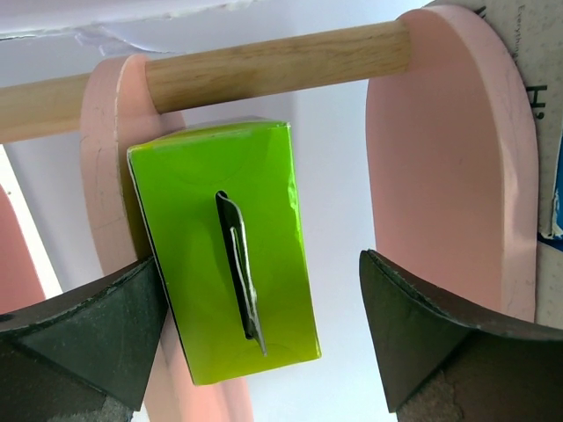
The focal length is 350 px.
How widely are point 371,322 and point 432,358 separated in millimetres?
52

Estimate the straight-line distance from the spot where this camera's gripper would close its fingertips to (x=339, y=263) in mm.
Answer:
291

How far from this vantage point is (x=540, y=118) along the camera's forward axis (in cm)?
13.6

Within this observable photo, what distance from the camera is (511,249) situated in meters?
0.147

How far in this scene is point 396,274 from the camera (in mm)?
109

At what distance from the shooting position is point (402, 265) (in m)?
0.271

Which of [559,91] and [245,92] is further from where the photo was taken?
[245,92]

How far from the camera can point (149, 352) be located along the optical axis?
0.121m

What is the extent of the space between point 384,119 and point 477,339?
8.66 inches

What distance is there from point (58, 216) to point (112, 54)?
18.0cm

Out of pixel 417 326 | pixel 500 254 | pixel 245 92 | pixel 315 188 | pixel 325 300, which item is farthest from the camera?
pixel 325 300

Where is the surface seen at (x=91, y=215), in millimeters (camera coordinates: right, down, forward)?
(-73, 0, 134)

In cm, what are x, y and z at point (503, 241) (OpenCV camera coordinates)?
(9.6, 1.1, 14.7)

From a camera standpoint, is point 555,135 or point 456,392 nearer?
point 456,392

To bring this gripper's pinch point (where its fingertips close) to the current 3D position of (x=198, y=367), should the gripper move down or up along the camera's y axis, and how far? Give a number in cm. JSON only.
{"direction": "down", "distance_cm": 4.0}

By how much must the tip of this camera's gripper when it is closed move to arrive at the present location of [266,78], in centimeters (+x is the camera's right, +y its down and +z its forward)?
(-0.2, -9.4, 4.5)

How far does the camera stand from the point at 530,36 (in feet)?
0.441

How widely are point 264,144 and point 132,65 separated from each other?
108 millimetres

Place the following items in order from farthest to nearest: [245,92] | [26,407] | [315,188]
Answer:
[315,188] > [245,92] > [26,407]

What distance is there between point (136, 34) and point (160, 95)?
0.177 meters

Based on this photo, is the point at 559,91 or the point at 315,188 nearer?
the point at 559,91

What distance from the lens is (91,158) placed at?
0.446 feet

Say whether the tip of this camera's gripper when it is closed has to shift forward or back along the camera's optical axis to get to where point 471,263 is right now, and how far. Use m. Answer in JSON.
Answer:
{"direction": "forward", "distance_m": 0.024}

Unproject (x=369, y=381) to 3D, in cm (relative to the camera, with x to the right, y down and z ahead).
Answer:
(12.4, 22.9, 47.4)

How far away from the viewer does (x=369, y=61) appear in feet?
0.646

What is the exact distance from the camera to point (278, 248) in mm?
117

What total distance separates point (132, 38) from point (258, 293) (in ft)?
1.012
